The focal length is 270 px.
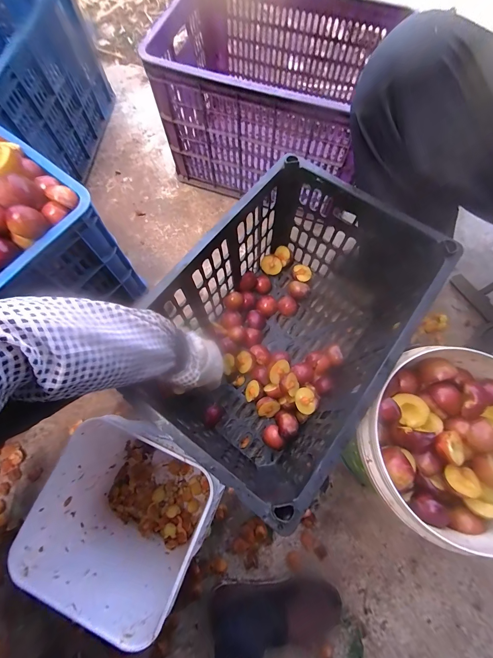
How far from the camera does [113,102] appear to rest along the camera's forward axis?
3.075 feet

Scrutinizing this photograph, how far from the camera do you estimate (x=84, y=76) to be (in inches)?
30.71

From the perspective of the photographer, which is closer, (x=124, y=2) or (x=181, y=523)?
(x=181, y=523)

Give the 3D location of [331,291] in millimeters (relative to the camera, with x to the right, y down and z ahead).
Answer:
(217, -94, 700)

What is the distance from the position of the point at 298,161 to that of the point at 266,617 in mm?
826

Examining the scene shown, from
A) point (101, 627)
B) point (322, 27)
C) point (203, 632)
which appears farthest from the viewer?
point (322, 27)

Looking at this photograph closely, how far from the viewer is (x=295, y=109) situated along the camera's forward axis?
0.565 m

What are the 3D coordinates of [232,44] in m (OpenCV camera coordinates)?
(-0.039, -0.786, 0.768)

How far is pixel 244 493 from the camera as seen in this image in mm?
551

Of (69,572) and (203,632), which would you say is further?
(203,632)

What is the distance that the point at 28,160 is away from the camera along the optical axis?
1.505ft

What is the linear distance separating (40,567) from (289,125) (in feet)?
2.894

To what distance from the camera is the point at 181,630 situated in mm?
504

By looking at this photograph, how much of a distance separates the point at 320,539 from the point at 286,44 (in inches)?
46.69

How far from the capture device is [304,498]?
0.555 metres

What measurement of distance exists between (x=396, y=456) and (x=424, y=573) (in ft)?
1.156

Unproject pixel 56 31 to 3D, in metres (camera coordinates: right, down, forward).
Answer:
(-0.451, -0.704, 0.657)

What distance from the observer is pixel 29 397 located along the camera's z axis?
0.251 meters

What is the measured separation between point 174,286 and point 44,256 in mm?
216

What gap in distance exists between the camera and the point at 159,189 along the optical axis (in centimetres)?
85.1

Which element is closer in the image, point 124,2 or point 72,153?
point 72,153

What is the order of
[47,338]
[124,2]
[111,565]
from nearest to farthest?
[47,338] < [111,565] < [124,2]

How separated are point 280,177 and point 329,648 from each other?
87.1 cm
